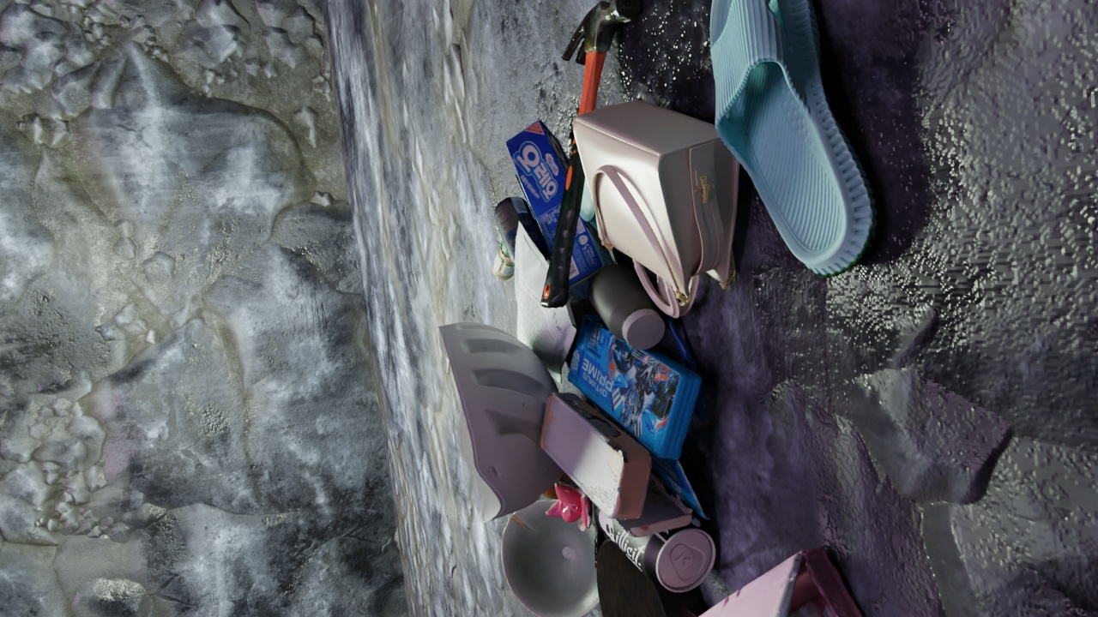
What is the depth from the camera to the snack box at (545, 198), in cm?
96.2
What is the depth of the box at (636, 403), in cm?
88.2
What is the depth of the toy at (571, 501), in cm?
108.4
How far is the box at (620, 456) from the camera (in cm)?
85.9
